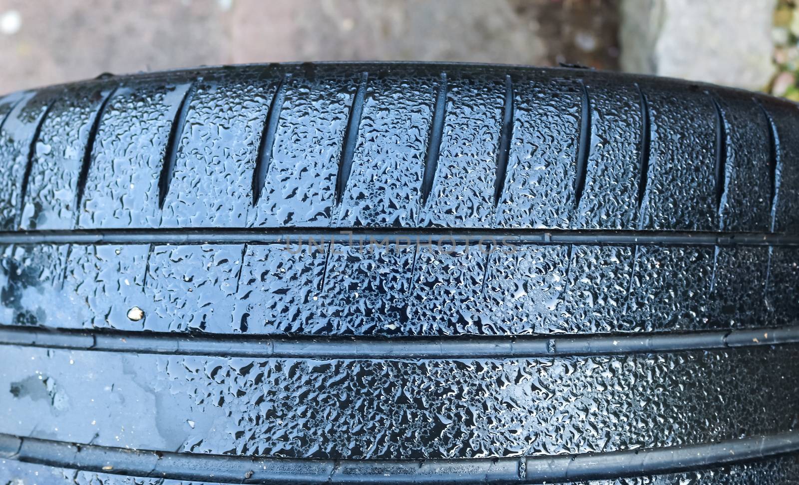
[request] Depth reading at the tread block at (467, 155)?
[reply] Roughly 0.237 metres
